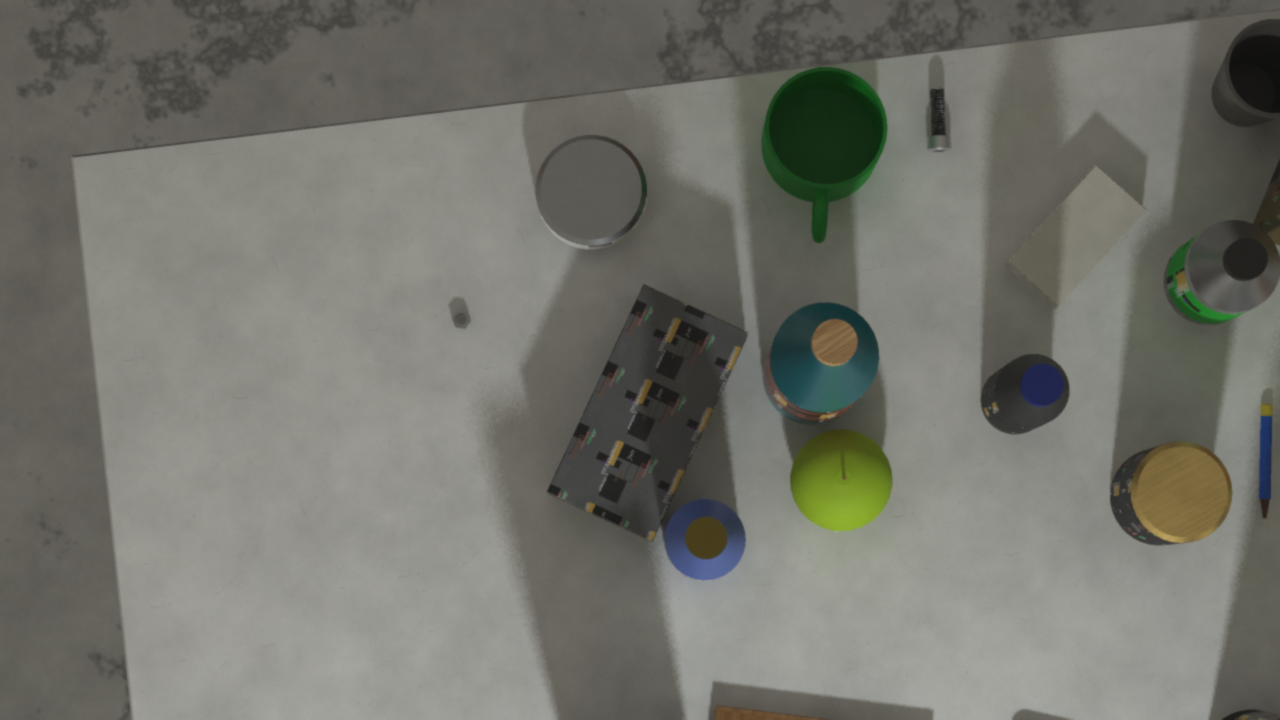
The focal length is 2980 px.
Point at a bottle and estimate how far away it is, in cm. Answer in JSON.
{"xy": [1222, 273], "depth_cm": 215.5}
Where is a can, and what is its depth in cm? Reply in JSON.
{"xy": [1171, 494], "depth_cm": 216.5}
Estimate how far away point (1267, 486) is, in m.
2.267
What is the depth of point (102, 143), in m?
3.080
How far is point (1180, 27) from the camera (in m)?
2.304
